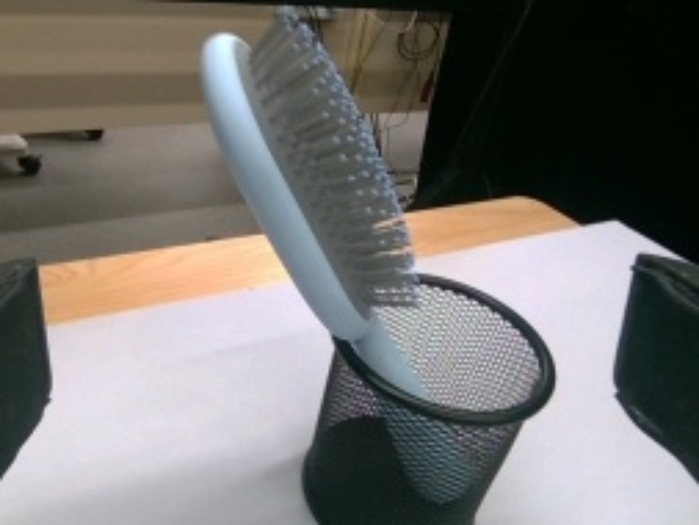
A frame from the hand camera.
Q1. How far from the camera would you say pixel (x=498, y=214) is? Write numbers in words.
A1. Sixty-three centimetres

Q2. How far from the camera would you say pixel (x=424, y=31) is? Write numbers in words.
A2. One hundred sixty-four centimetres

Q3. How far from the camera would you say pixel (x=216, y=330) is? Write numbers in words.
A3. Thirty-seven centimetres

